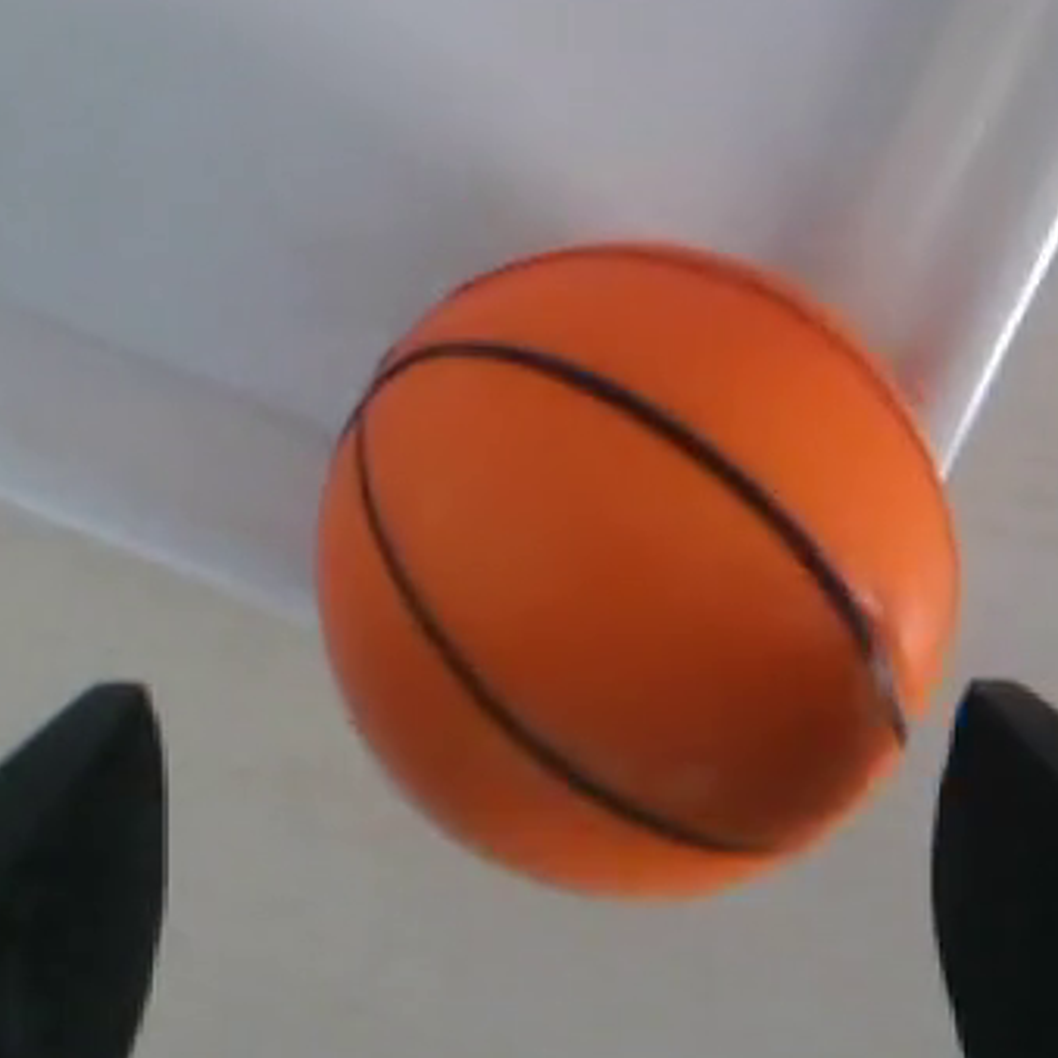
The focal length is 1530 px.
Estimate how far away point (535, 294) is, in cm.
13.3
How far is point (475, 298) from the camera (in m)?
0.14
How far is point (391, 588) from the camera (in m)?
0.13
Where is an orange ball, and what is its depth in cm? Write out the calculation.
Position in the image: (641, 544)
Opposite edges: (489, 857), (776, 281)
Span in pixels = √((776 - 489)² + (857 - 281)²) = 644 px
True span ≈ 5.6 cm
Depth = focal length · true span / span in pixels = 1530 · 5.6 / 644 = 13.3 cm
